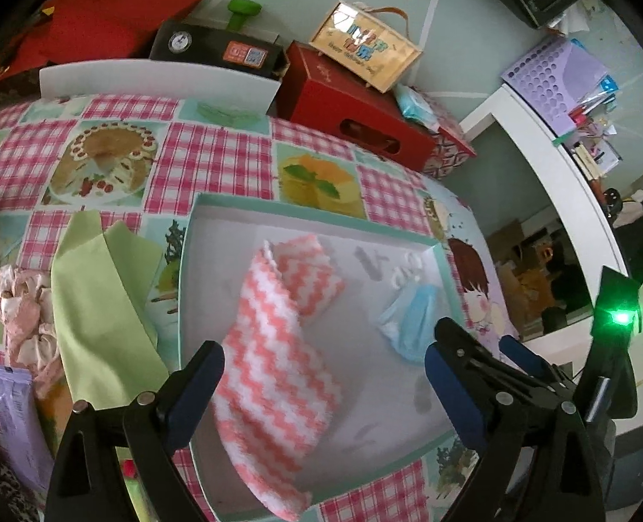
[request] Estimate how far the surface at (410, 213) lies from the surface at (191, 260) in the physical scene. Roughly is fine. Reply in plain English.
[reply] About 309 millimeters, straight-line.
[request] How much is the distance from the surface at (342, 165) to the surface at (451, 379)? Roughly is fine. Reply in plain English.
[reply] I'd say 306 millimeters.
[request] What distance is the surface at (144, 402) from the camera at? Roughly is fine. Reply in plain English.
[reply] Somewhere near 61 millimeters.
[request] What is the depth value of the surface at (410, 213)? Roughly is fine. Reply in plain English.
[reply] Approximately 372 millimeters.
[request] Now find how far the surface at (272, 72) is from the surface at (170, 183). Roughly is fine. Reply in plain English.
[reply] Estimated: 238 millimeters.
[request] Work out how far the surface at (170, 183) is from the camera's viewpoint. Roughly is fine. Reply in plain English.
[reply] The surface at (170, 183) sits about 202 millimeters away.
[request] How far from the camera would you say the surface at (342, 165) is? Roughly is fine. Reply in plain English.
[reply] The depth is 332 millimeters.
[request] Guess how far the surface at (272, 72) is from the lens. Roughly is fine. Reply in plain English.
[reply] Somewhere near 304 millimeters.
